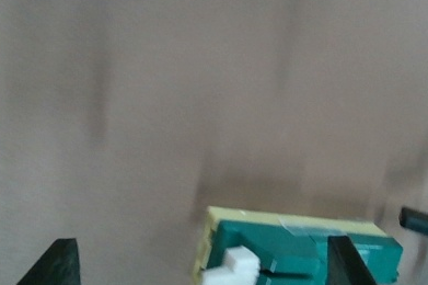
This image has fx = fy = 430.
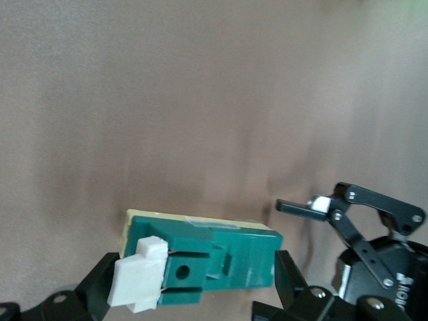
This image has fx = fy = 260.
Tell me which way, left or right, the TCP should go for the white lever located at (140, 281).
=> left
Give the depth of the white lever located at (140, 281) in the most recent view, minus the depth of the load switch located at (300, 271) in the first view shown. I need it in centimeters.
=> -7.5
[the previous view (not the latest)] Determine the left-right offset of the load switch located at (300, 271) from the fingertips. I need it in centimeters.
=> 4.5 to the right
